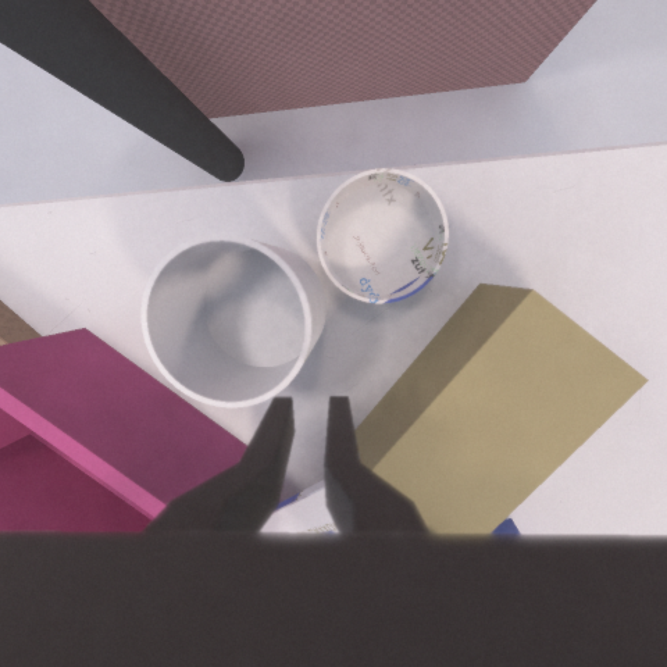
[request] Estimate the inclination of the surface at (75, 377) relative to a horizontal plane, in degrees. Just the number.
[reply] 90
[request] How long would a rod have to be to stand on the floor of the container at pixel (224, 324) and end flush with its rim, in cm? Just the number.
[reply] 4.5
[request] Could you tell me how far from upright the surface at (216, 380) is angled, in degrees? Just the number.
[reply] 0
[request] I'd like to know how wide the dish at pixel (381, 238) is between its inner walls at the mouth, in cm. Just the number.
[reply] 4.9
